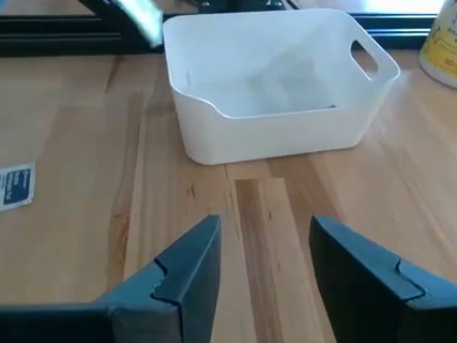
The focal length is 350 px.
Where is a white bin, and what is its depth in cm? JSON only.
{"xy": [277, 97], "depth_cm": 39.0}
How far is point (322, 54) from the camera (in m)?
0.400
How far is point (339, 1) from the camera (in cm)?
57.4
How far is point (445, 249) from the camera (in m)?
0.272
